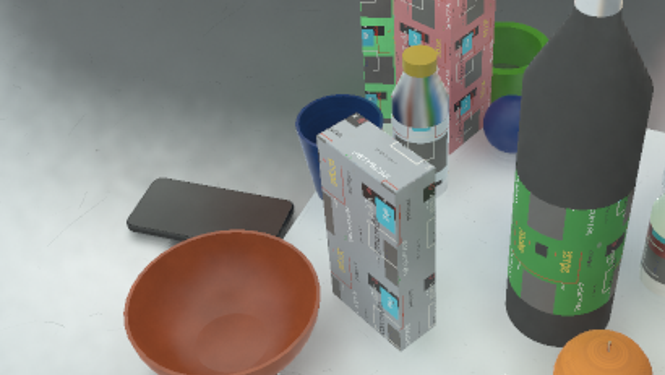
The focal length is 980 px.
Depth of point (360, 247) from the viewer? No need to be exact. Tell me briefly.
About 75cm.
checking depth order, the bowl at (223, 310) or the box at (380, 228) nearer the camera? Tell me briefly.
That's the box.
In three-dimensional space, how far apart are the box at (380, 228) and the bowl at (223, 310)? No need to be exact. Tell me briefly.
I get 19cm.
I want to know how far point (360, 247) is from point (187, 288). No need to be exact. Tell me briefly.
My estimate is 17cm.
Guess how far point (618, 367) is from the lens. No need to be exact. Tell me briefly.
68cm.
